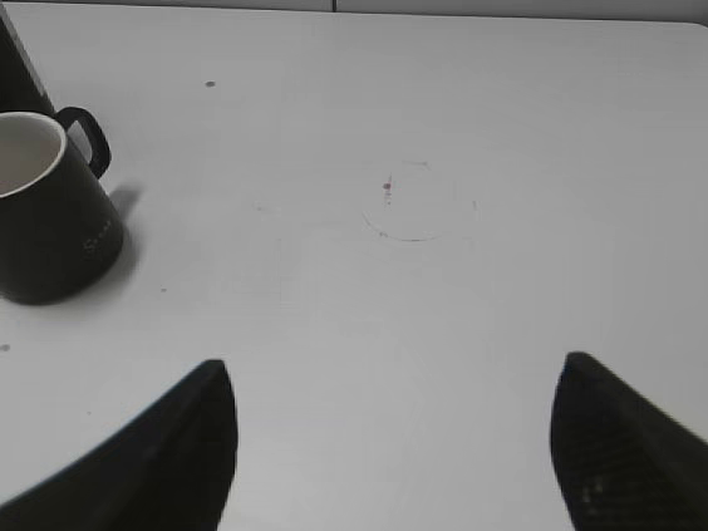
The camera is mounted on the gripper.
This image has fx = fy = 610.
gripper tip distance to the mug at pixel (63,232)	32.0 centimetres
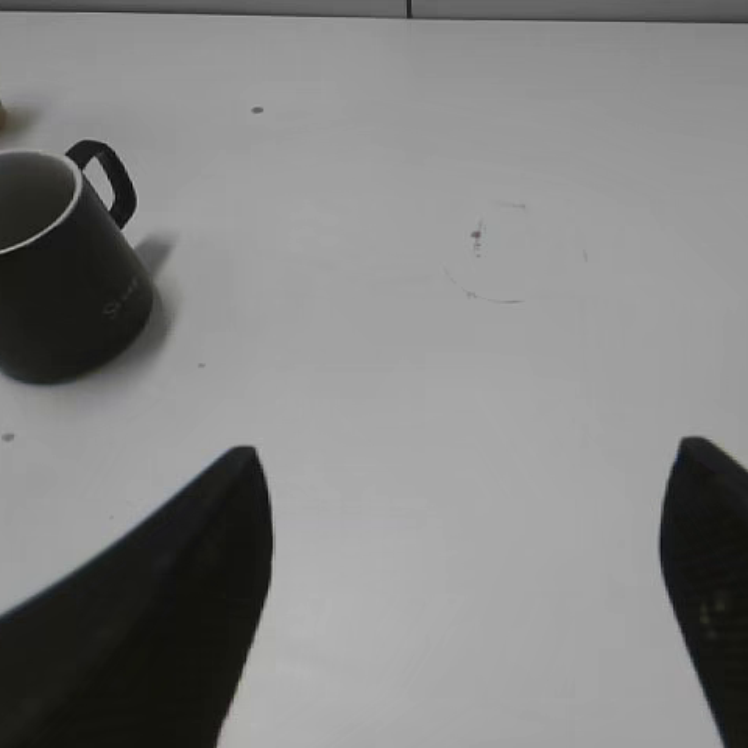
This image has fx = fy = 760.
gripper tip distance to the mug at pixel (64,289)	31.1 centimetres
